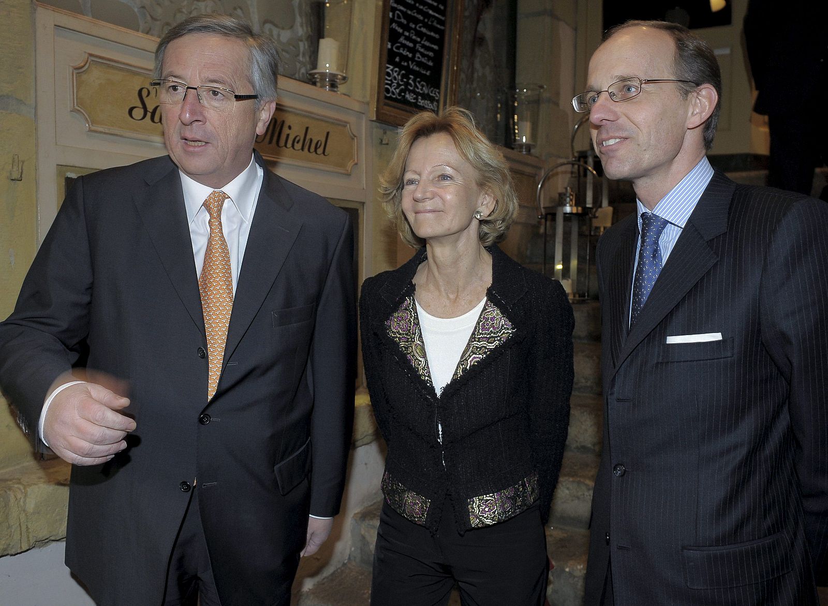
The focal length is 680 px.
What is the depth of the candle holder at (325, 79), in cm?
337.7
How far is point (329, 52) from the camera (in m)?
3.31
